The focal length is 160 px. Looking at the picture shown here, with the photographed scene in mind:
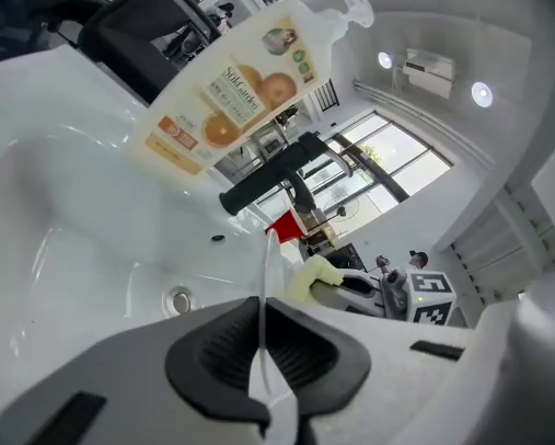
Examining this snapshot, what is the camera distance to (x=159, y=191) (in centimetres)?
16.2

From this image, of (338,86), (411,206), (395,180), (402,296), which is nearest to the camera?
(402,296)

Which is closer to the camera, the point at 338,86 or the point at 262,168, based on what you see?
the point at 262,168

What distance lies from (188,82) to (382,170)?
5.047m

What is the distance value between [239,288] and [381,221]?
12.525 ft

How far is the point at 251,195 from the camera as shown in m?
0.257

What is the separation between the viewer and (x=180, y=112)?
4.64 inches

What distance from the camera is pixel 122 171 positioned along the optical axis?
0.124 meters

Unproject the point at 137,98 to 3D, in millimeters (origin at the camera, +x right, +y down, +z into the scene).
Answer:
(-194, -177, 150)

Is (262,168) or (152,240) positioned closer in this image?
(152,240)

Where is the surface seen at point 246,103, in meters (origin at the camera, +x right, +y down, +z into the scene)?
(-0.027, -0.115, 0.136)

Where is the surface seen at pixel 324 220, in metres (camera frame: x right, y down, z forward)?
(1.072, -0.035, 3.719)

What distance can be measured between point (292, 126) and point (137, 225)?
6917 mm

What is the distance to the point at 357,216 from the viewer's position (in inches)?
156.91

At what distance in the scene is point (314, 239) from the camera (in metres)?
3.692

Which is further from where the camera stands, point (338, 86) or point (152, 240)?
point (338, 86)

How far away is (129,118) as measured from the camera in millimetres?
135

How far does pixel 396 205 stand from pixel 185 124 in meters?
4.202

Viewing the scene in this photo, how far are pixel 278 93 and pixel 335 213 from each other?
433.0 cm

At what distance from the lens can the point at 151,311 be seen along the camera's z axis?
0.177m

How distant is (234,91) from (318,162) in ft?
17.817

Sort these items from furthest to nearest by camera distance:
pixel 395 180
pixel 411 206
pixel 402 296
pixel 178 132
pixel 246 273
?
pixel 395 180
pixel 411 206
pixel 246 273
pixel 402 296
pixel 178 132

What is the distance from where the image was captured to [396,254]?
2968 mm
